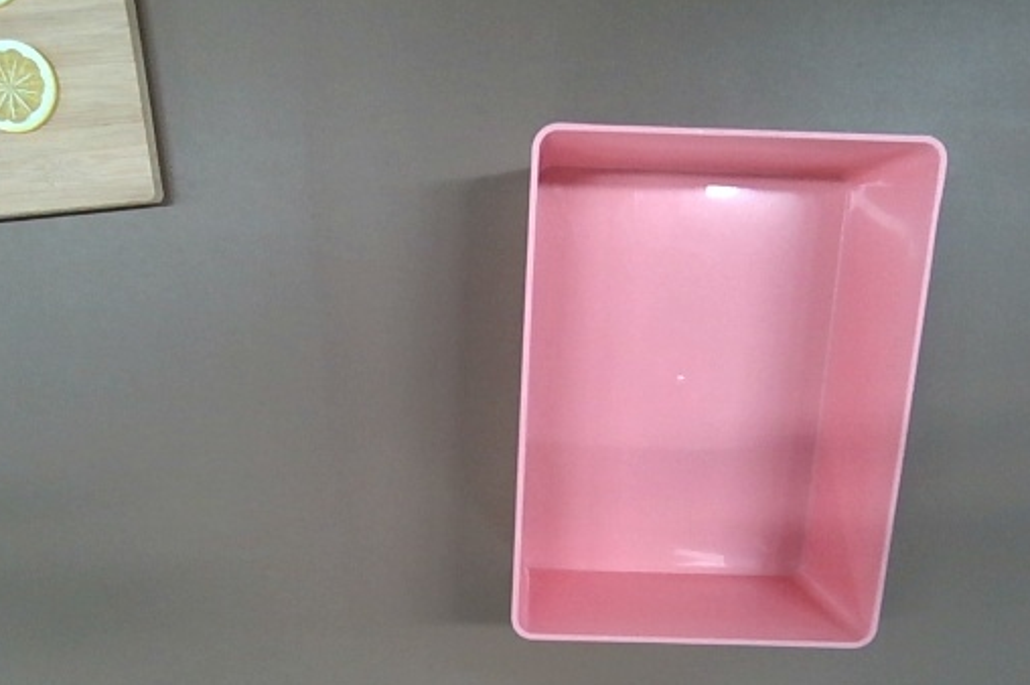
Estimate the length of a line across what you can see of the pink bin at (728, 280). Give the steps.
Actual size ≈ 25.3 cm
Opposite edges: (524, 377), (911, 396)
Size in pixels = √((911 − 524)² + (396 − 377)²) = 387 px
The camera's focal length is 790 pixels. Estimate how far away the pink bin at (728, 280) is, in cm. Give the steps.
Distance from the camera = focal length × actual size / size in pixels = 790 × 25.3 / 387 = 51.6 cm
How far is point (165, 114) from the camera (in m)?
0.543
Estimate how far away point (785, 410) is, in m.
0.583
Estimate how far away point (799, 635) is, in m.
0.523
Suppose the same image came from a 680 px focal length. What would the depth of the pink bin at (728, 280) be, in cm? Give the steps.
Distance from the camera = focal length × actual size / size in pixels = 680 × 25.3 / 387 = 44.5 cm
